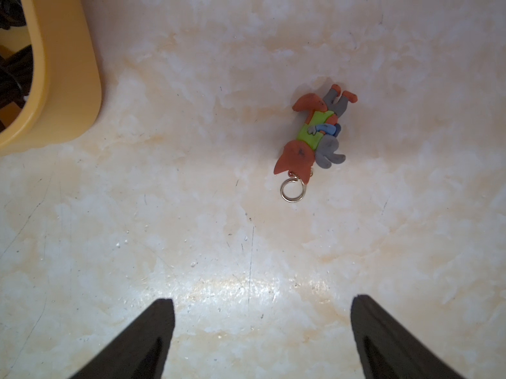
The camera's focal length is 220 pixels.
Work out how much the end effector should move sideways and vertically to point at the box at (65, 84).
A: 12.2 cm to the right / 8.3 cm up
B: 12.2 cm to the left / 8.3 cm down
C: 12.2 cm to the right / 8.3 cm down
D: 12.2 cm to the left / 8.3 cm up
D
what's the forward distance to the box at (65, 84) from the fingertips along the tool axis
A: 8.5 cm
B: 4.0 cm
A
